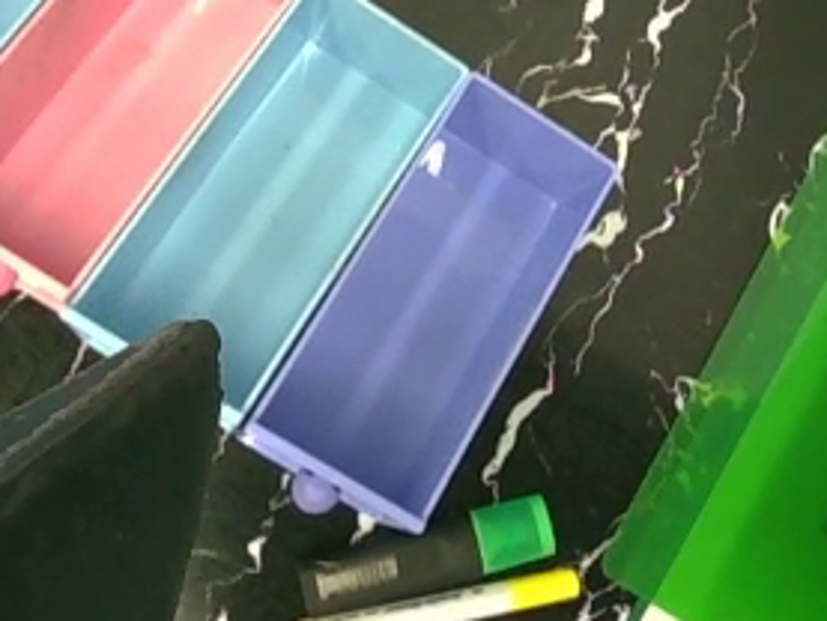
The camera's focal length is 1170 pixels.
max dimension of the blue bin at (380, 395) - 0.18 metres.
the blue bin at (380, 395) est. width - 0.08 metres.
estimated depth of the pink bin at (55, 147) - 0.49 metres.
